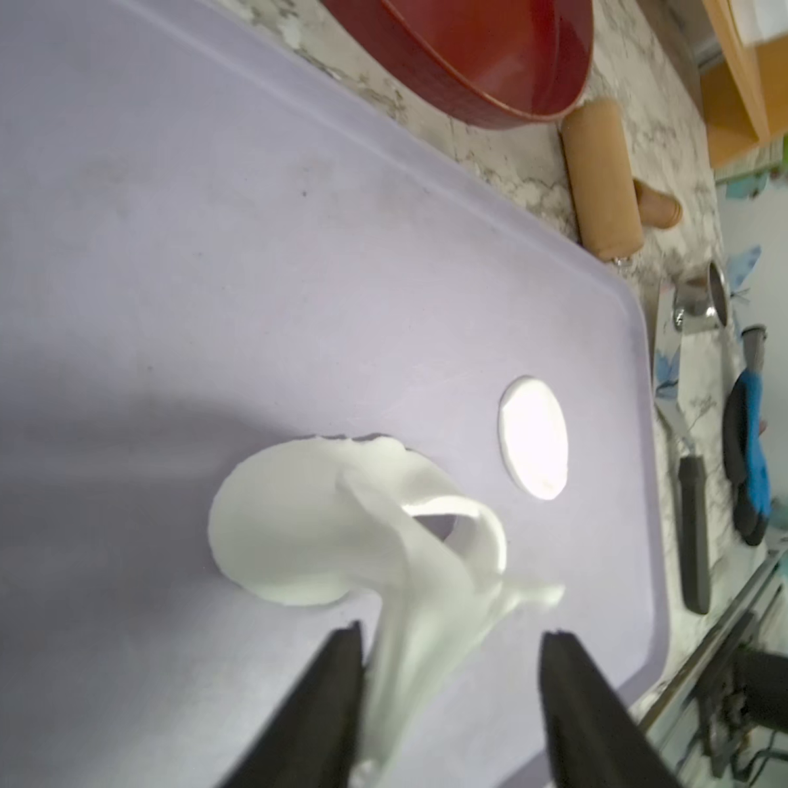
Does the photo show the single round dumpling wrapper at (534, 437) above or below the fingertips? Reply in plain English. In the photo, the single round dumpling wrapper at (534, 437) is above the fingertips.
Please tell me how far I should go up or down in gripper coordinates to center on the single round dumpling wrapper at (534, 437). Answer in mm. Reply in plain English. The up/down move of the end effector in its own frame that lines it up with the single round dumpling wrapper at (534, 437) is 39 mm down.
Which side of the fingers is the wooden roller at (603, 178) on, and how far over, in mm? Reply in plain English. The off-center distance of the wooden roller at (603, 178) from the gripper centerline is 104 mm right.
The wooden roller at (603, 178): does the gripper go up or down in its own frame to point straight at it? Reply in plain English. For pointing at the wooden roller at (603, 178), the required vertical shift in the gripper frame is up.
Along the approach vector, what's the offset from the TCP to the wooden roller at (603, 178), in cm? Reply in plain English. Measured along the approach axis, the fingertips are short of the wooden roller at (603, 178) by 26.9 cm.
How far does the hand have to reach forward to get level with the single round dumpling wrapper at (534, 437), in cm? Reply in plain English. The approach-axis offset between the TCP and the single round dumpling wrapper at (534, 437) is 14.8 cm.
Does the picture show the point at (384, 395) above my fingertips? Yes.
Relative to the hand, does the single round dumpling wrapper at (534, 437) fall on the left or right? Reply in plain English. With respect to the fingers, the single round dumpling wrapper at (534, 437) is located on the right.
